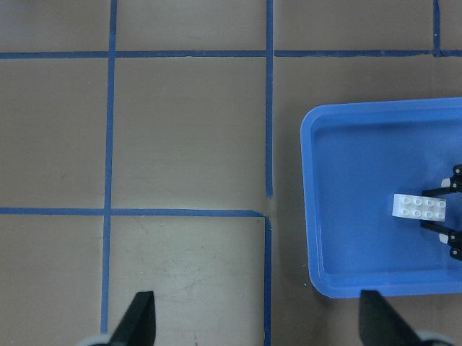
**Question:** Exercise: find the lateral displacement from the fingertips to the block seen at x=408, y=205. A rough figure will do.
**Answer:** Right 229 millimeters.

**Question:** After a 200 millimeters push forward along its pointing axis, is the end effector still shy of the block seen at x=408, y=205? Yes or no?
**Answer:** Yes.

